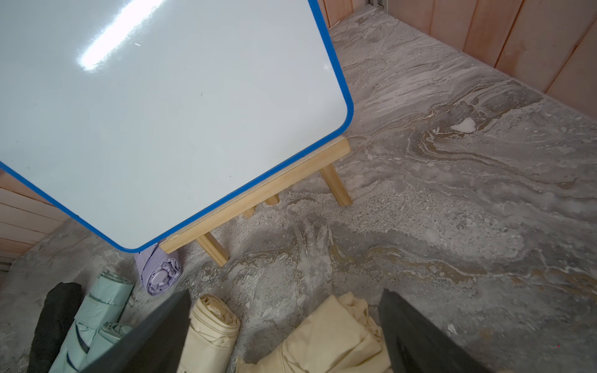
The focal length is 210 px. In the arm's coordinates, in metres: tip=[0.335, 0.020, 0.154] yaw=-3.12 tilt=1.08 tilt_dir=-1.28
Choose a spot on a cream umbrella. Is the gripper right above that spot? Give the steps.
Cream umbrella: at (336, 335)
Going straight down, the gripper lands at: (337, 311)
Error right in the picture ≈ -0.002 m
Error up in the picture ≈ -0.015 m
Picture right, in the arm's axes = (cos(yaw), sin(yaw)) = (cos(-3.12), sin(-3.12)) = (-1.000, -0.022)
Picture up, in the arm's axes = (-sin(yaw), cos(yaw)) = (0.022, -1.000)
Move = error right × picture right + error up × picture up = -0.002 × (-1.000, -0.022) + (-0.015) × (0.022, -1.000) = (0.002, 0.015) m
Target = tip + move = (0.335, 0.020) + (0.002, 0.015) = (0.337, 0.035) m
Length of the move = √(0.002² + 0.015²) = 0.015 m
Lined up (within 0.02 m)? 0.015 < 0.02, so yes
